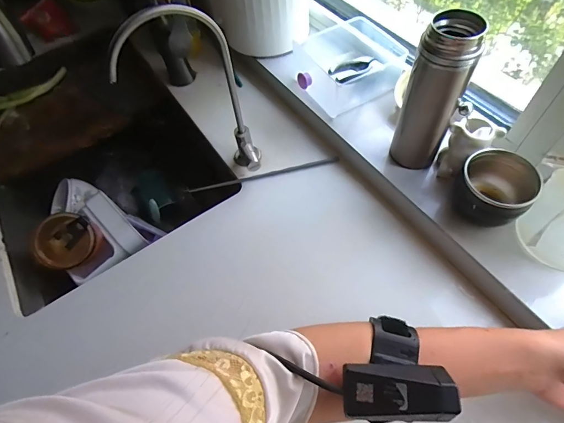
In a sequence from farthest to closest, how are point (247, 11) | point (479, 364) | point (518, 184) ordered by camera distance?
point (247, 11) → point (518, 184) → point (479, 364)

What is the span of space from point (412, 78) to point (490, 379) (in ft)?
1.025

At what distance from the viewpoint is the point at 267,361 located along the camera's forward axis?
0.241m

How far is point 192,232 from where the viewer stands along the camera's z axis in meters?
0.512

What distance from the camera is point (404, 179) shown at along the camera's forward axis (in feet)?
1.746

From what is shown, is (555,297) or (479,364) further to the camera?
(555,297)

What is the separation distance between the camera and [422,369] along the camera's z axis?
0.230 m

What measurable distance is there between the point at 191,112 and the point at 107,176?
30.2 cm

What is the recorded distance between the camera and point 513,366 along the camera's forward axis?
0.266 m

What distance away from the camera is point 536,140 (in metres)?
0.433

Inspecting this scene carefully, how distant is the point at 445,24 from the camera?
0.355m

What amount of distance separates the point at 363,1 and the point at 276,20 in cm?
42.4

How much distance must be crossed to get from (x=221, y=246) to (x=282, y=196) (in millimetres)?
120

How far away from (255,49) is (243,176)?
0.835 ft

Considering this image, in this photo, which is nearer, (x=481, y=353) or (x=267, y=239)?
(x=481, y=353)

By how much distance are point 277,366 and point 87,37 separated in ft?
2.735

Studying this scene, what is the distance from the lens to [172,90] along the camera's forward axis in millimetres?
660

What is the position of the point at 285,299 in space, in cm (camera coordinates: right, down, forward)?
(0.6, 14.0, 55.4)

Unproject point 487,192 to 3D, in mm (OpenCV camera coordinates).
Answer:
(268, -25, 447)

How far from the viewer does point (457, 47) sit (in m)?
0.339

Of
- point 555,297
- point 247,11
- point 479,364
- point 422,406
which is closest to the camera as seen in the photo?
point 422,406

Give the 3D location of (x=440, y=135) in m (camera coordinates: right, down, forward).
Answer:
(0.204, -0.098, 0.440)

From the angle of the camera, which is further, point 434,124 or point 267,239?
point 267,239
